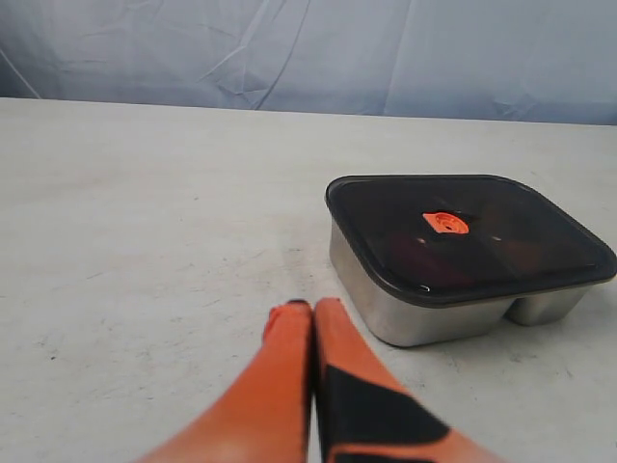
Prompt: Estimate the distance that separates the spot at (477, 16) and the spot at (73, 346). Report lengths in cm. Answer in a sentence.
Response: The distance of the spot at (477, 16) from the spot at (73, 346) is about 72.7 centimetres.

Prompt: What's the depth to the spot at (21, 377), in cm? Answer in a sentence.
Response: The camera sees the spot at (21, 377) at a depth of 29.1 centimetres.

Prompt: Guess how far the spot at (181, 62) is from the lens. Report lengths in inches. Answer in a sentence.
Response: The spot at (181, 62) appears at a camera distance of 27.4 inches.

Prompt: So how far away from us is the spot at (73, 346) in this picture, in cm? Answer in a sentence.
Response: In camera coordinates, the spot at (73, 346) has a depth of 31.5 centimetres.

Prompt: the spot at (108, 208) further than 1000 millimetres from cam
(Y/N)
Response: N

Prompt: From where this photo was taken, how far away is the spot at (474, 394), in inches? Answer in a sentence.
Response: The camera sees the spot at (474, 394) at a depth of 13.1 inches.

